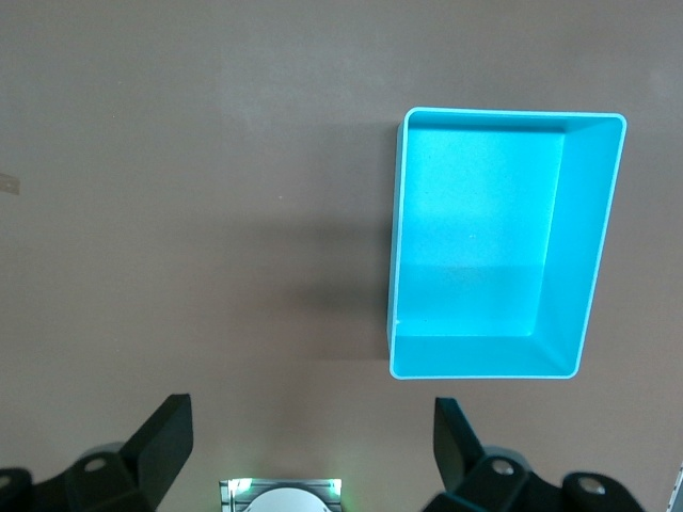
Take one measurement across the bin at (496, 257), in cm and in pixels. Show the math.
Actual span ≈ 24.6 cm
Opposite edges: (392, 242), (602, 249)
Span in pixels = √((602 − 392)² + (249 − 242)²) = 210 px
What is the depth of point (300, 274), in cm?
57.6
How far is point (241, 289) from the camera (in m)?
0.579
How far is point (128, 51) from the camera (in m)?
0.495
